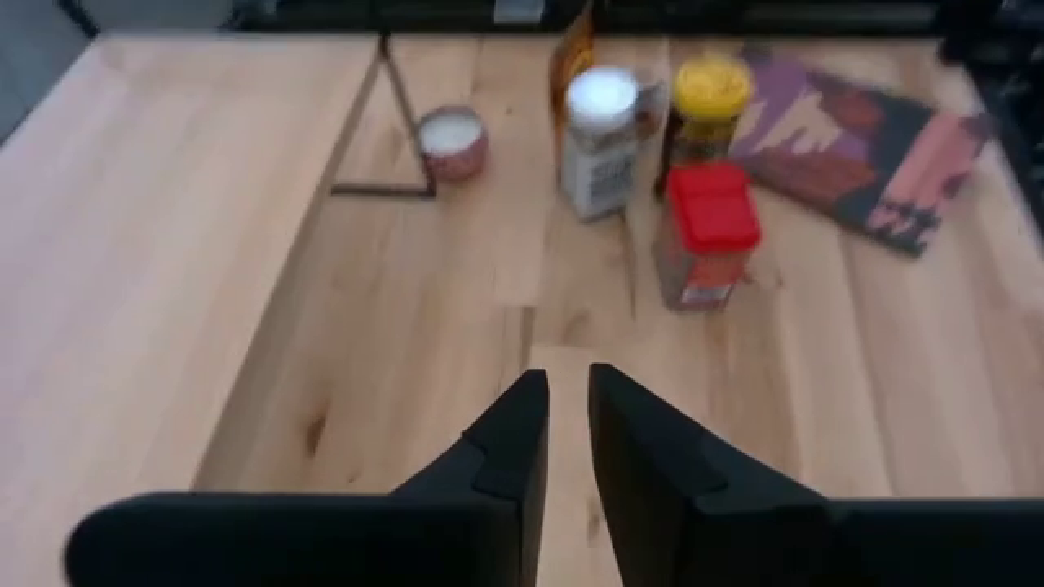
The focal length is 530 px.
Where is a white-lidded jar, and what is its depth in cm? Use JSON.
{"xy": [599, 149], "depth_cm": 34.9}
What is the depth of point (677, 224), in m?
0.324
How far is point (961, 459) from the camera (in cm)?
31.4
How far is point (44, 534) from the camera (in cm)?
18.6
